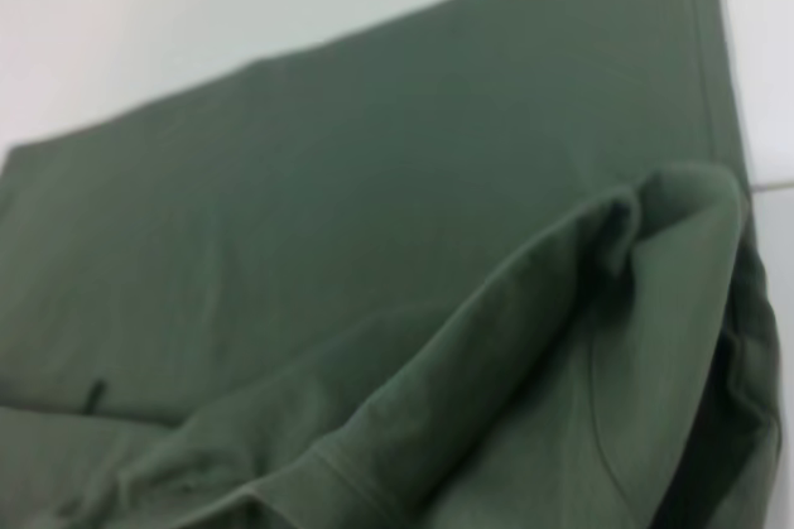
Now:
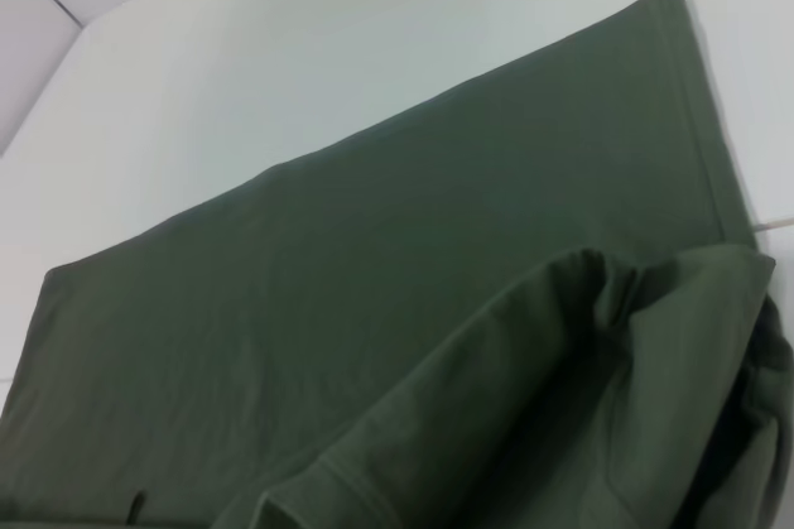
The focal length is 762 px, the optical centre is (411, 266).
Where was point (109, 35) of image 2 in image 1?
out of view
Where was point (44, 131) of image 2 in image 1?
[4, 35]
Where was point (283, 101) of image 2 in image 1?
[265, 17]
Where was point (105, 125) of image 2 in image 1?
[70, 31]
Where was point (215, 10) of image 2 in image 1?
out of view
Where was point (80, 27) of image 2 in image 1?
out of view
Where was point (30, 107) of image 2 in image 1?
out of view
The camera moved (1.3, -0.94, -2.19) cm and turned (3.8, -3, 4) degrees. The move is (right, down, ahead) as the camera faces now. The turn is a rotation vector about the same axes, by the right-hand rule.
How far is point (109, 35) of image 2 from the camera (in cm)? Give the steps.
Match in image 1: out of view, so can't triangulate
Estimated depth: about 97.6 cm
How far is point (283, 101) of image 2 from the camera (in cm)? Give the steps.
Match in image 1: (265, 17)
Lens distortion: small
Corrected for the turn = (265, 17) rotated by (-3.8, 3, -4) degrees = (294, 83)
Parallax in y = 83 - 101 = -18 px
Pixels from centre = 83 - 266 = -183 px
Depth = (focal length * move down - pixels from centre * move ahead) / parallax = (762 * (-0.94) - (-183) * (-2.19)) / (-18) = (-716.28 - 400.77) / (-18) = -1117.05 / (-18) = 62.1 cm
